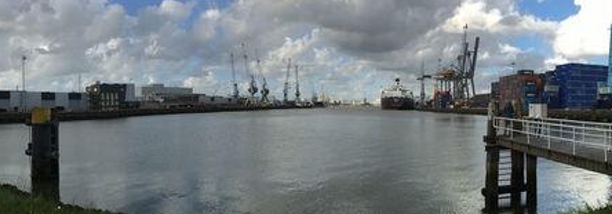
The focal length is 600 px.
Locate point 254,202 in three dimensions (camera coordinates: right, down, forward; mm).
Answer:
(-2395, 4312, 27450)

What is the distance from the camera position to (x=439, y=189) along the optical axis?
107ft

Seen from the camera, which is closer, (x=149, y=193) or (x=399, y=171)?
(x=149, y=193)

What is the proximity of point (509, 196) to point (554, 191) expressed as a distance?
4320 mm

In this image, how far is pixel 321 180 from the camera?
3533cm

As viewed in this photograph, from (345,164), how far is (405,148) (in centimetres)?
1698

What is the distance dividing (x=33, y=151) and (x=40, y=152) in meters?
0.40

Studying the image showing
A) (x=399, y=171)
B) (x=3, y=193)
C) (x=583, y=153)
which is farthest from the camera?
(x=399, y=171)

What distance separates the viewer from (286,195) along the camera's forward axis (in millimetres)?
29487

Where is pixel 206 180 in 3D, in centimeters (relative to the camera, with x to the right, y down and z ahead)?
(-577, 420, 3430)

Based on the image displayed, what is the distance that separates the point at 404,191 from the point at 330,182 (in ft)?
14.3

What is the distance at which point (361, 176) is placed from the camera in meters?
37.6

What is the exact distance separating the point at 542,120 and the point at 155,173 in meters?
21.8

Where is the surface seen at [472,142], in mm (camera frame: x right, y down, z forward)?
(17796, 3883, 69652)

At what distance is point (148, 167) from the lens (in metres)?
40.1

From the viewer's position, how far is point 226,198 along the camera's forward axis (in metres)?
28.3

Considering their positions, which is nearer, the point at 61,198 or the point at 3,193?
the point at 3,193

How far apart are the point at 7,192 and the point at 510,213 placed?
2026 centimetres

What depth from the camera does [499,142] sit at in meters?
30.5

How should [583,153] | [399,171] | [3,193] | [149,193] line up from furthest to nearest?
1. [399,171]
2. [149,193]
3. [583,153]
4. [3,193]

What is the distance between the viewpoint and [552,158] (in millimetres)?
25531

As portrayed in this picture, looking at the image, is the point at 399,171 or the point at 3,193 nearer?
the point at 3,193

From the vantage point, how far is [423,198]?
29767mm
